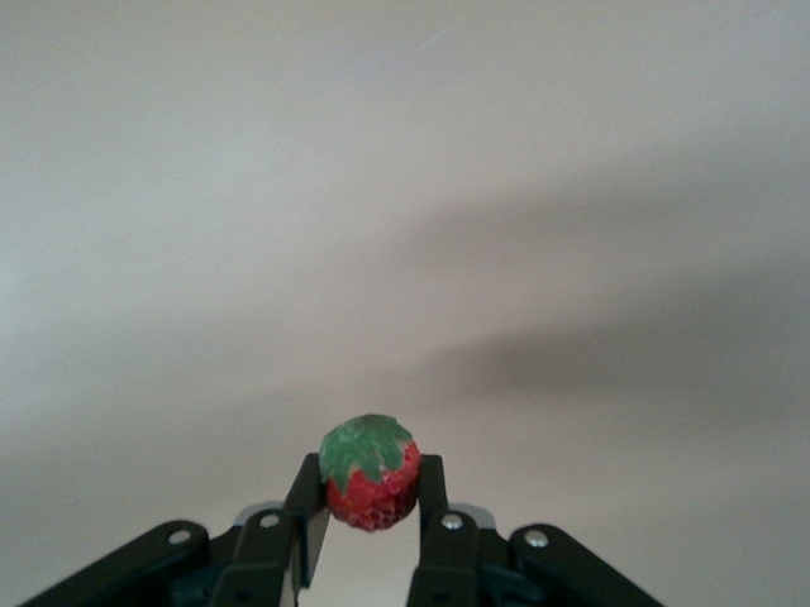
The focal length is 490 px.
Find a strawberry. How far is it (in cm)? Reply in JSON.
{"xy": [370, 458], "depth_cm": 13.9}
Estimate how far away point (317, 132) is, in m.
0.24
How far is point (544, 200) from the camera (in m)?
0.24
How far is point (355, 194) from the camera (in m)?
0.24
